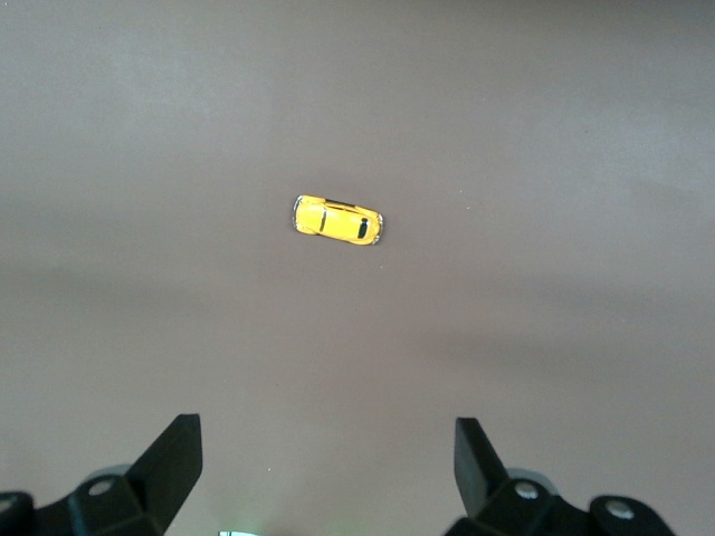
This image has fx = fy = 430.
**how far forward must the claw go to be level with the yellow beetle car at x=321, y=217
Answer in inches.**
14.9 inches

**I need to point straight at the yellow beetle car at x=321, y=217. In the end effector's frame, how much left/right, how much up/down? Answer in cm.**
left: 3.3 centimeters, up: 8.1 centimeters

